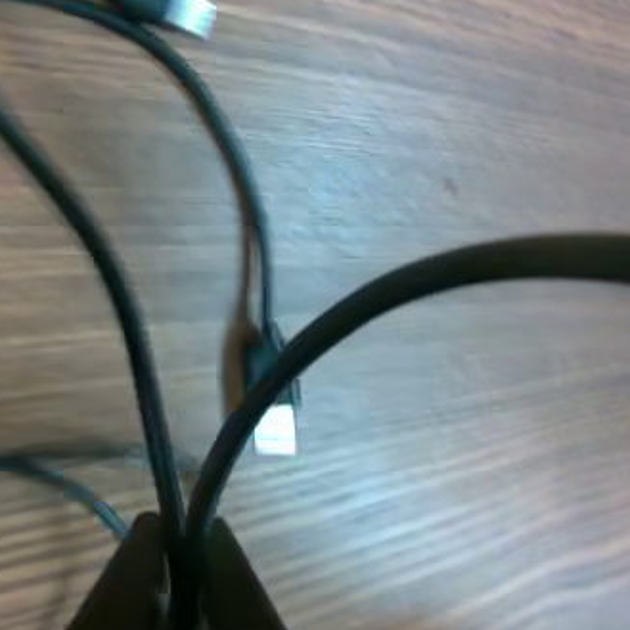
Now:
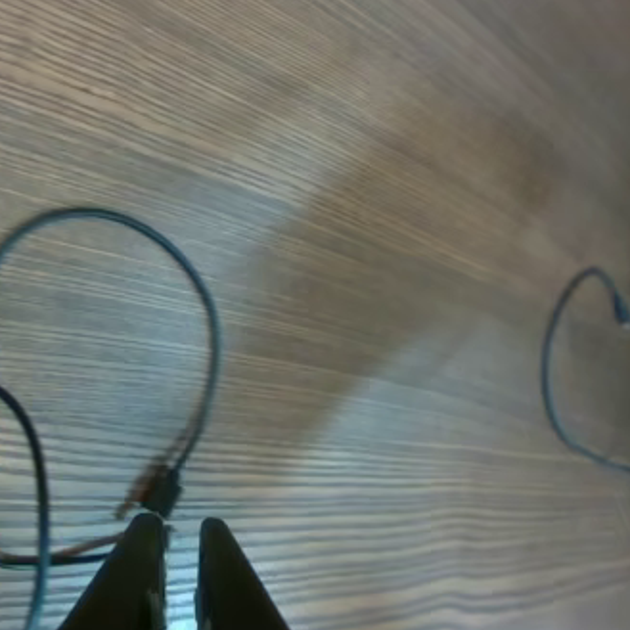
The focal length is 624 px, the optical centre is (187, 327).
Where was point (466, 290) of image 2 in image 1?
[600, 100]
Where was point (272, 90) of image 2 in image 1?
out of view
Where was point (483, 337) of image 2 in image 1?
out of view
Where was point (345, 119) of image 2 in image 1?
out of view
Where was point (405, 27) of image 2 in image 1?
out of view
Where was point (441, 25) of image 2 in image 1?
out of view
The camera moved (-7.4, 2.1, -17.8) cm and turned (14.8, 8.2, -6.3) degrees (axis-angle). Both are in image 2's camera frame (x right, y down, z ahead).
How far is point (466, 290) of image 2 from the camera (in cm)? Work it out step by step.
In image 1: (600, 100)
Lens distortion: too large to triangulate
Depth by eye ≈ 42.2 cm
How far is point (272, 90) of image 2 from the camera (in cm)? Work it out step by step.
In image 1: out of view, so can't triangulate
Depth by eye ≈ 30.2 cm
